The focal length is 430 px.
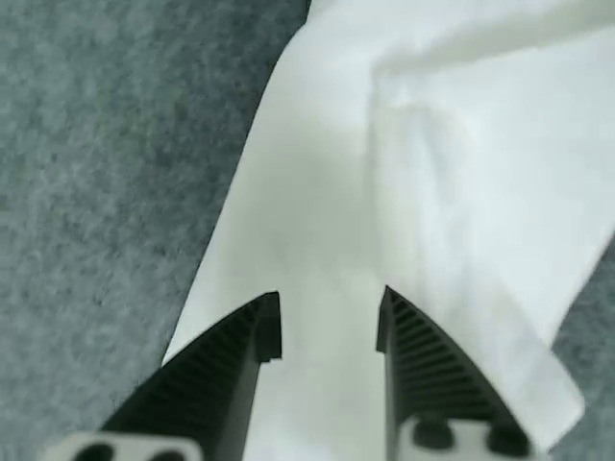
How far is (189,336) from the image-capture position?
0.175 metres

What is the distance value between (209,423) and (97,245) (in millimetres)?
121

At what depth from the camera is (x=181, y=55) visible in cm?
16.0

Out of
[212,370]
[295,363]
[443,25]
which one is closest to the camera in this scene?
[212,370]

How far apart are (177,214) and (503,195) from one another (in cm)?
11.8

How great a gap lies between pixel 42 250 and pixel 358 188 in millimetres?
136

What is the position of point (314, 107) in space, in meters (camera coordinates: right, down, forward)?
(0.003, -0.043, 0.151)

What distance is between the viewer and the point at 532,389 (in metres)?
0.147

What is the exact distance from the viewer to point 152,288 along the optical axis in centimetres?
17.6

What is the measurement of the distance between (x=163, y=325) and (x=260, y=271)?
0.048 meters

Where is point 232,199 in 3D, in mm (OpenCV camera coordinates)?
(-28, -12, 164)

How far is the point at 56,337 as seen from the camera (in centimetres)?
18.9

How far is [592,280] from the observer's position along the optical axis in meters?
0.143

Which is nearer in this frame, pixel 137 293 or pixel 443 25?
pixel 443 25

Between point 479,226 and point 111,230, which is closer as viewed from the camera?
point 479,226

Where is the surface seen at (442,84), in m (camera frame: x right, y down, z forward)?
(0.045, -0.048, 0.143)

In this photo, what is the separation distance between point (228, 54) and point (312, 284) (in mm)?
89

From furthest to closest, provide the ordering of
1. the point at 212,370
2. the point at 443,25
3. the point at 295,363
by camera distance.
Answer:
the point at 295,363
the point at 443,25
the point at 212,370

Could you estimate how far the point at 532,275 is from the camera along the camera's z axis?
145 millimetres

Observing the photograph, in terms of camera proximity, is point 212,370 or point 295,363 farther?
point 295,363

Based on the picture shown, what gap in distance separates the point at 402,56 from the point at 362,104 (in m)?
0.020

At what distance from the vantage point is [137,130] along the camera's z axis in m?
0.168

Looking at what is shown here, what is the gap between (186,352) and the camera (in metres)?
0.100
